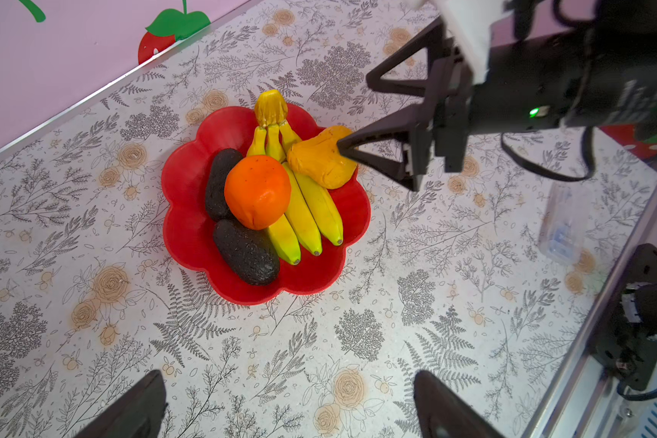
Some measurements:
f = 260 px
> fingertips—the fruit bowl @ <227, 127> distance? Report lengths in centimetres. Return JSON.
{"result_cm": 32.0}
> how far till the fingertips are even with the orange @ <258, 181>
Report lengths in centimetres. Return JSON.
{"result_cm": 20.9}
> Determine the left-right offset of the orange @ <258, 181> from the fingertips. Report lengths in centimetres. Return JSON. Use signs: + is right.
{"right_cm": -3.7}
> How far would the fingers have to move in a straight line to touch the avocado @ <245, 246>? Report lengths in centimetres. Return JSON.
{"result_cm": 19.9}
